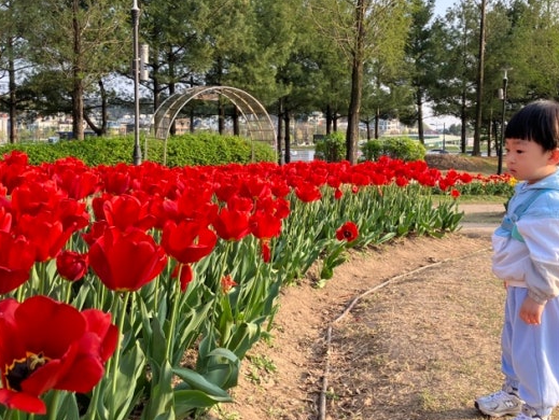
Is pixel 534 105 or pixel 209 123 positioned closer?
pixel 534 105

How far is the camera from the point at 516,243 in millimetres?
2603

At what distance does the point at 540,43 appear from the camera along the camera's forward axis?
101 feet

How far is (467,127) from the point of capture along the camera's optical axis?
45453mm

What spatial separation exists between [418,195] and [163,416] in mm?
7049

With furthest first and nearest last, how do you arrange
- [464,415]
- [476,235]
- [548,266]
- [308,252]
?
1. [476,235]
2. [308,252]
3. [464,415]
4. [548,266]

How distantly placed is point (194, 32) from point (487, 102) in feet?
65.6

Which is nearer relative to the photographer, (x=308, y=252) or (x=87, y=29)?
(x=308, y=252)

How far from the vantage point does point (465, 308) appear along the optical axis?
16.2 ft

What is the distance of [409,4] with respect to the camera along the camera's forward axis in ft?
53.0

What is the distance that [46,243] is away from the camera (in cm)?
151

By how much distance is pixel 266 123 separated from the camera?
18702 mm

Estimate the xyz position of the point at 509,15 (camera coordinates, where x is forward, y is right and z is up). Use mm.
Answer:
(41952, 15993, 13499)

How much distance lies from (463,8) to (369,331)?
3747cm

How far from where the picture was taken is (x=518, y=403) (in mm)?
2950

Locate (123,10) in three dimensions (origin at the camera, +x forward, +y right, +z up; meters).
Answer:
(22.38, -5.82, 7.44)

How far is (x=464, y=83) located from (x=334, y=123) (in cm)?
907

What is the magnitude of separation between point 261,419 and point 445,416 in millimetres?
898

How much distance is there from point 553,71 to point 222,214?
30260 mm

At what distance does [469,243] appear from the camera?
833 cm

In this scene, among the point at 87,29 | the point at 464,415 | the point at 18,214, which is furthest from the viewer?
the point at 87,29

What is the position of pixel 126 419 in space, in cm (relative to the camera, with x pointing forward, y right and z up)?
(219, -54, -75)

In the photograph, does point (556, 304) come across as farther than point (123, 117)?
No
